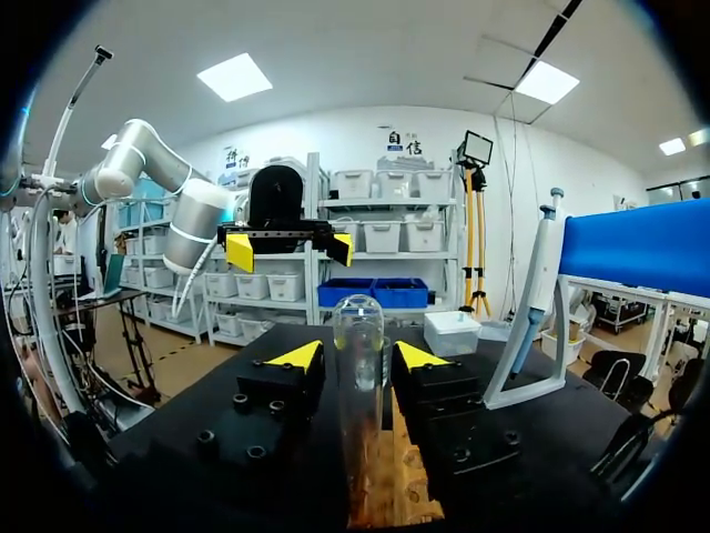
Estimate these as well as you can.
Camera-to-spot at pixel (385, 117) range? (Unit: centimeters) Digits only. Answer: 228
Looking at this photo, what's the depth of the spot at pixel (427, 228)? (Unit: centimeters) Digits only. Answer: 167
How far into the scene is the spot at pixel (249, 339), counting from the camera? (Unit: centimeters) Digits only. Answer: 193
